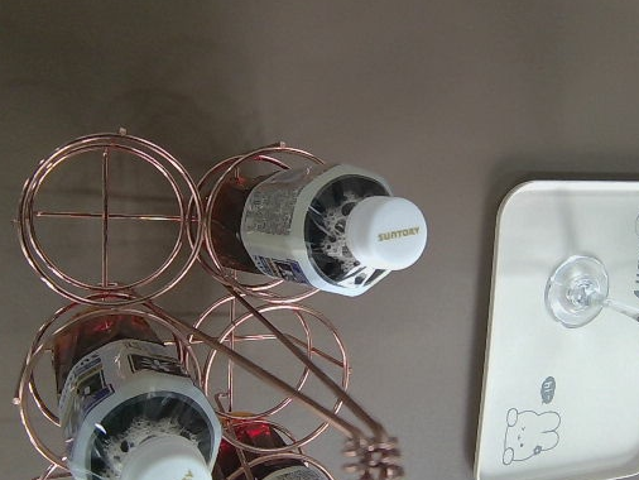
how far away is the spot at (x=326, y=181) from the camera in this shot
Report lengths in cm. Estimated at 28.7 cm.
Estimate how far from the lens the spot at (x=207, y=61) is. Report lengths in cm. About 42.0 cm.
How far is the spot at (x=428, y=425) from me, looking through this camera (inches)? About 20.7 in from the camera.
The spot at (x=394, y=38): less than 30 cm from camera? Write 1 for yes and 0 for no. 0
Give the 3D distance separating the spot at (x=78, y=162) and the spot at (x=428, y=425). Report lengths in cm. Estimated: 36.4 cm.
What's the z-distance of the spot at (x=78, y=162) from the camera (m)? That's 0.407 m.
